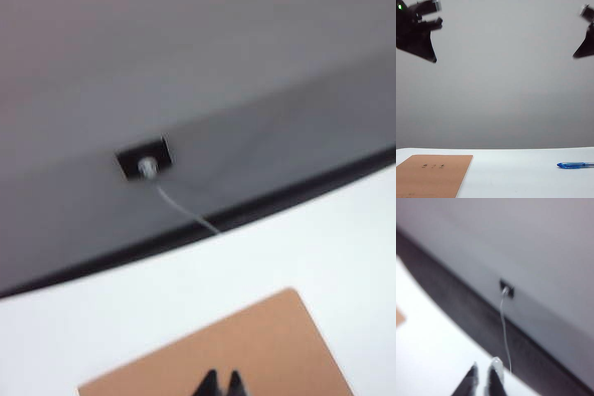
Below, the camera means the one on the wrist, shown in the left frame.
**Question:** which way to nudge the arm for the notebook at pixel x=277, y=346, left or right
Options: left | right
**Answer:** right

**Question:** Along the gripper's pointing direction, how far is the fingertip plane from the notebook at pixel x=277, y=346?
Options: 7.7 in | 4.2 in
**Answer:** 7.7 in

